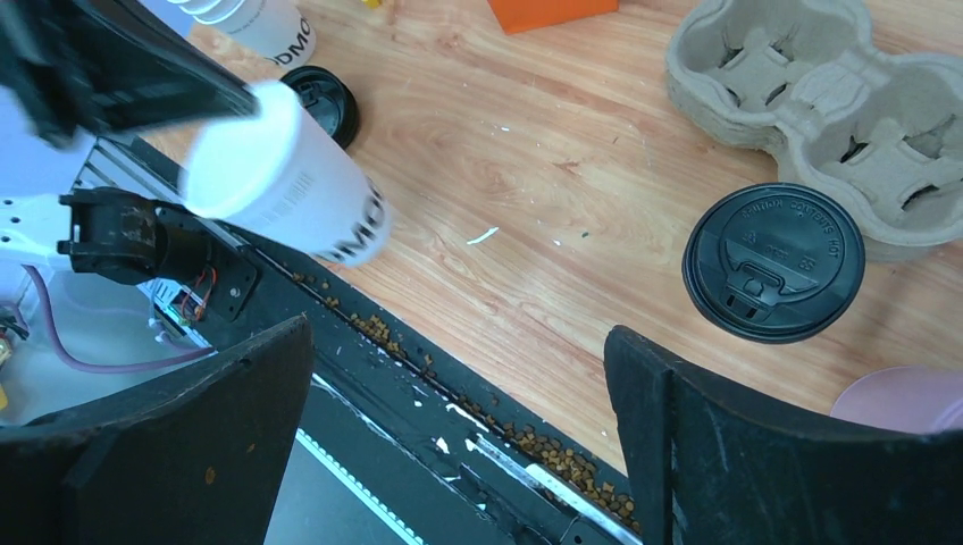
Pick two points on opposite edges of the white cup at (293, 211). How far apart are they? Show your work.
Actual size ≈ 11.3 cm
Opposite edges: (215, 120), (337, 262)
Size in pixels = √((337 − 215)² + (262 − 120)²) = 187 px
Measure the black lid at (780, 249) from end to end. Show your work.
Actual size ≈ 8.9 cm
Opposite edges: (738, 335), (811, 189)
Size in pixels = √((811 − 738)² + (335 − 189)²) = 163 px
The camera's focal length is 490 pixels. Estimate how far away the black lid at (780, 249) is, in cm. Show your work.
Distance from the camera = focal length × actual size / size in pixels = 490 × 8.9 / 163 = 26.8 cm
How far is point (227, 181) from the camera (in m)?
0.263
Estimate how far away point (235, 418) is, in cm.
10.2
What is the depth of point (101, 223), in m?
0.460
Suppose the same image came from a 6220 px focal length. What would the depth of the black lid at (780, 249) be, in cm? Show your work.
Distance from the camera = focal length × actual size / size in pixels = 6220 × 8.9 / 163 = 339.6 cm
